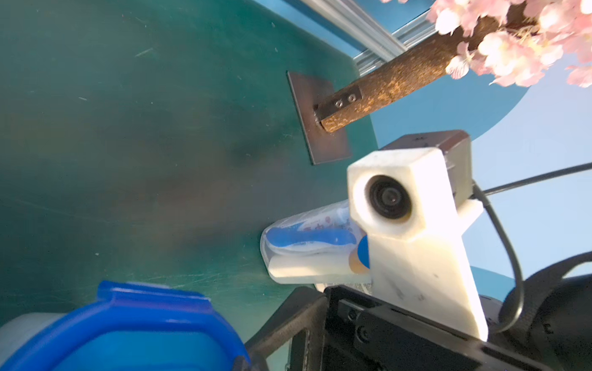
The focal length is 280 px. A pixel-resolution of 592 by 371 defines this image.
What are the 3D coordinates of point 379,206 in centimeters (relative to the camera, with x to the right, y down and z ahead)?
(3.2, 0.8, 12.2)

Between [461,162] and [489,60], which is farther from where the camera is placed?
[489,60]

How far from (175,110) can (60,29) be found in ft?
0.326

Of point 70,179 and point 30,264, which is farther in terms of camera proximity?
point 70,179

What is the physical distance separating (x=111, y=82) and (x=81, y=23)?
4.6cm

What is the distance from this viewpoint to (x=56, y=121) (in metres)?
0.173

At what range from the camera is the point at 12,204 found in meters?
0.145

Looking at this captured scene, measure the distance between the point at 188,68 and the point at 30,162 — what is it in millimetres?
165

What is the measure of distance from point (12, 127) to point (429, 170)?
0.762 feet

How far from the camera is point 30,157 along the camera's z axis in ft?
0.515

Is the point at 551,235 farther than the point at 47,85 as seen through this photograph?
Yes

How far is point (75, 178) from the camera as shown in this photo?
17.5 centimetres

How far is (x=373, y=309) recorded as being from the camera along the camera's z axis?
14.0 centimetres

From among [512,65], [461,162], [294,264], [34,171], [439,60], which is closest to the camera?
[461,162]

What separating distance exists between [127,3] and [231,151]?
157mm

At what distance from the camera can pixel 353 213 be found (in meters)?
0.129

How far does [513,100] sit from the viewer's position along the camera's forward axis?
59.2cm

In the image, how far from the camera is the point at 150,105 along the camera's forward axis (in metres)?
0.234

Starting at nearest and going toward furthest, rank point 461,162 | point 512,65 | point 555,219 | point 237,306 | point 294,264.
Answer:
point 461,162 → point 237,306 → point 294,264 → point 512,65 → point 555,219

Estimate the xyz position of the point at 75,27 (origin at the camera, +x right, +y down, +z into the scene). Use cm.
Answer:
(-17.0, -11.5, 19.6)

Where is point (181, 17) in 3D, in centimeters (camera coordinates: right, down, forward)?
(-12.1, -16.2, 28.3)

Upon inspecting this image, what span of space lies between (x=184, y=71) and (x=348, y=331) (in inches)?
10.06

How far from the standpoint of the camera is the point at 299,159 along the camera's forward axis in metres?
0.400
